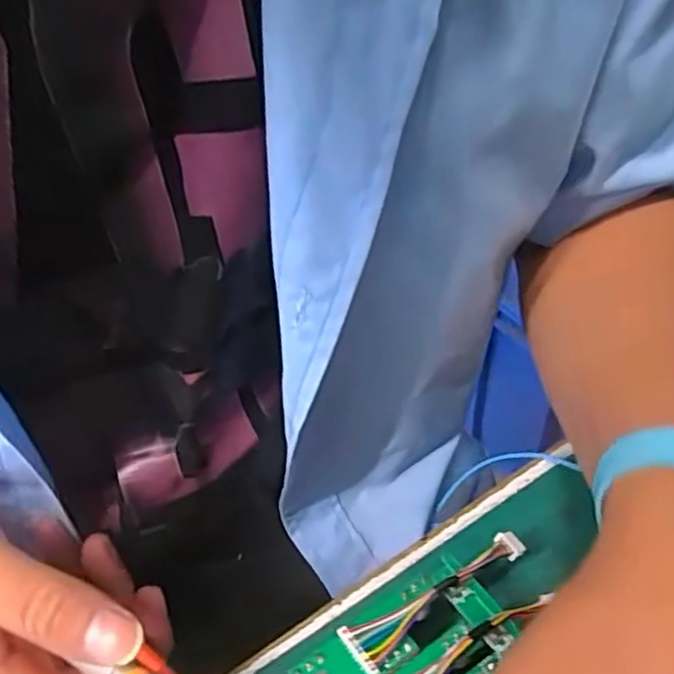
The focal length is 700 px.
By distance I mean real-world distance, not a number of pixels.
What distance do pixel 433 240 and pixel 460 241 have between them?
0.045 feet

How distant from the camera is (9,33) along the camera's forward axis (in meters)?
0.207

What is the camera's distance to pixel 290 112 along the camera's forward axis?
0.224 meters

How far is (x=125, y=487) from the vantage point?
287 mm

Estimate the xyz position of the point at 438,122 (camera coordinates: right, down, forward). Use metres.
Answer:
(0.036, -0.067, 0.255)

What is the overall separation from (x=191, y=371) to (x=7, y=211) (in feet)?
0.244

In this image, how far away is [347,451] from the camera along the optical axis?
347 mm

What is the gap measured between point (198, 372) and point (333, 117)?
0.104 meters

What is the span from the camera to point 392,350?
1.017 feet

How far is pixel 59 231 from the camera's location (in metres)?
0.246

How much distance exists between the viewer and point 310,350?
26.3cm

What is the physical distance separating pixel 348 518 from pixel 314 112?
0.222 meters

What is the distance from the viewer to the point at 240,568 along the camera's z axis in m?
0.365

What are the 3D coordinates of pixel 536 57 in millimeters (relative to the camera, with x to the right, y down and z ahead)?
(68, -88, 253)

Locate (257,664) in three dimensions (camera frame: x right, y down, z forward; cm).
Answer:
(-3.4, 14.1, 28.5)

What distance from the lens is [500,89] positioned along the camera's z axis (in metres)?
0.255
